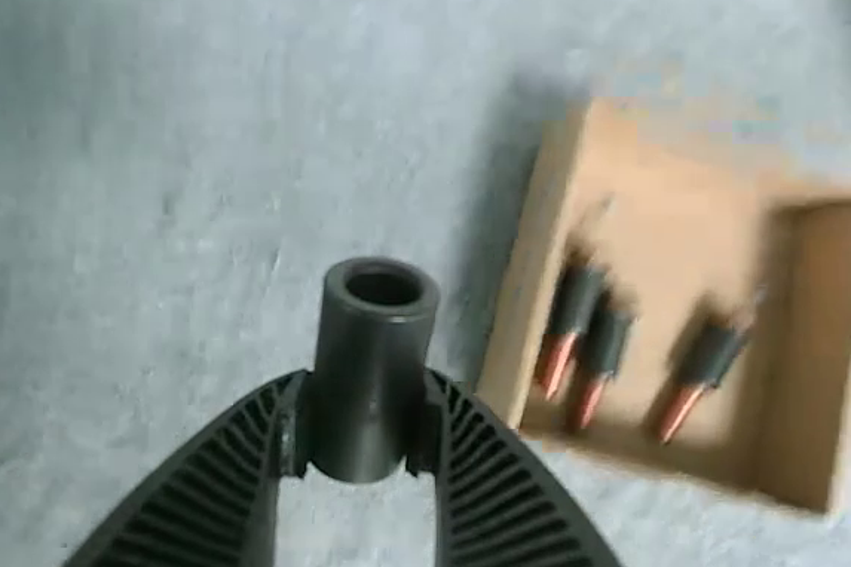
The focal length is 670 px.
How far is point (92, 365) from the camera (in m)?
0.280
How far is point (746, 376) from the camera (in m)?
0.333
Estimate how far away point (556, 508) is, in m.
0.088
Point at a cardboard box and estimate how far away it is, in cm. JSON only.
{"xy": [704, 226], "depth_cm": 33.9}
